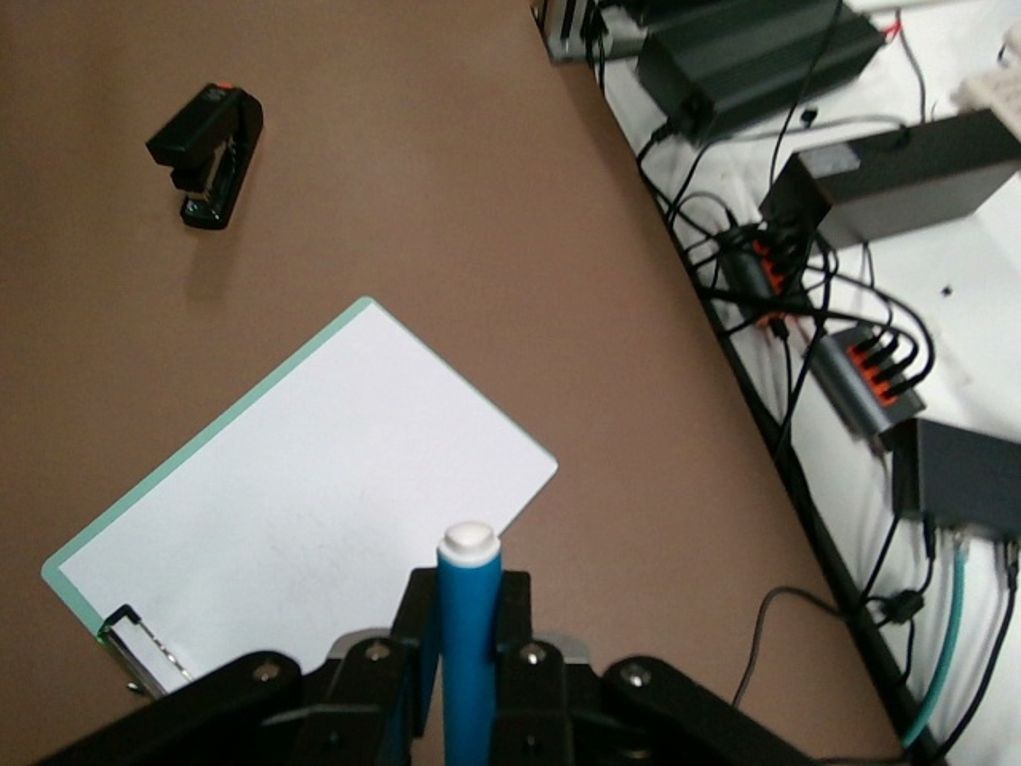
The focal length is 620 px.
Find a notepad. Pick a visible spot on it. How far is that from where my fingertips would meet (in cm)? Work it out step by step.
Where the fingertips would meet: at (473, 610), depth ≈ 16.4 cm
Notepad: at (278, 535), depth ≈ 44.8 cm
Ahead = object depth - fingertip depth = 44.8 - 16.4 = 28.4 cm
Right of the fingertips ≈ -16.1 cm
Down from the fingertips ≈ 4.9 cm
Distance = sqrt(ahead^2 + right^2 + down^2) = sqrt(28.4^2 + (-16.1)^2 + 4.9^2) = 33.0 cm
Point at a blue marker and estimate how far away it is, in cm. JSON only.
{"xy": [469, 570], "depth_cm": 14.4}
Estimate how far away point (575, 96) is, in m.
0.65
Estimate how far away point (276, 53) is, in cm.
62.9
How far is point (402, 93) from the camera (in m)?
0.62
